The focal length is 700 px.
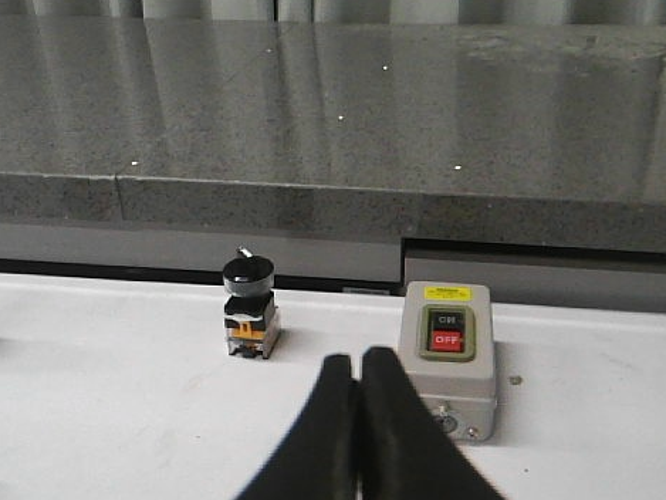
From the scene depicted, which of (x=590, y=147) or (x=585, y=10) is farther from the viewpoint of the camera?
(x=585, y=10)

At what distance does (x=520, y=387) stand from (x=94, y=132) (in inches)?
16.85

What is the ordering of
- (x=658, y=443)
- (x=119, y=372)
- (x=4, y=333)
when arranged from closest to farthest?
(x=658, y=443) < (x=119, y=372) < (x=4, y=333)

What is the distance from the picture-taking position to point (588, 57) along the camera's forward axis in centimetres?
84.7

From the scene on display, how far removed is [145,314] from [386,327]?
186 millimetres

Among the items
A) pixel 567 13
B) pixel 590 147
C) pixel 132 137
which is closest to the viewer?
pixel 590 147

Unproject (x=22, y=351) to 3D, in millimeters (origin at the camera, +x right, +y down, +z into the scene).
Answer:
(-221, 72, 513)

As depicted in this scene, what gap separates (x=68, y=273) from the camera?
2.014 feet

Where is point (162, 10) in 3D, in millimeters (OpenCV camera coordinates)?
(-274, -385, 1119)

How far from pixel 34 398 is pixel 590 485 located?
345 millimetres

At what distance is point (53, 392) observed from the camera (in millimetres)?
473

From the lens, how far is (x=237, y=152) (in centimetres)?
58.7

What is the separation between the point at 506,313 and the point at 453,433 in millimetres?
147

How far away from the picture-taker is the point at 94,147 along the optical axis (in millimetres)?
603

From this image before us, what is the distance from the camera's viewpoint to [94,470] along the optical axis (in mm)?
412

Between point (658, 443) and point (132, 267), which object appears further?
point (132, 267)

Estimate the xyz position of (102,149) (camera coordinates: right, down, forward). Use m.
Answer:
(-0.195, -0.085, 0.599)

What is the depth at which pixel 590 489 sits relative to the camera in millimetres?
387

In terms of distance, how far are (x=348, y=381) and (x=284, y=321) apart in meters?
0.44

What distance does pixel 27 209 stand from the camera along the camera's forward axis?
0.57m

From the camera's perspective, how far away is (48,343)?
52.0 centimetres

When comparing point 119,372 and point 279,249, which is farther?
point 279,249

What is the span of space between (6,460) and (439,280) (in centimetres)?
32.3
